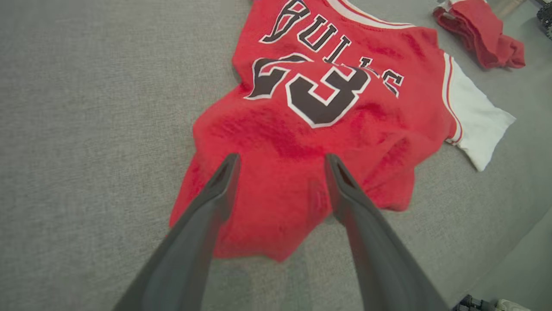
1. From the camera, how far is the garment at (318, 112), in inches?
6.0 inches
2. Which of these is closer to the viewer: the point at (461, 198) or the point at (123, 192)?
the point at (123, 192)
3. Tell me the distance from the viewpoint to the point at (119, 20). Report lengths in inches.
7.4 inches
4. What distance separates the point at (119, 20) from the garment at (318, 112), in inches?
8.0 inches
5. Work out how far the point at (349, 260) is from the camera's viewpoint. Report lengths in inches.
5.9 inches
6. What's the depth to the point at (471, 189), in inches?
8.1 inches
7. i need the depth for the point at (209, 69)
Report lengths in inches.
7.3 inches
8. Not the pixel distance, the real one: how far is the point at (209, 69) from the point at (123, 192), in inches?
4.7 inches
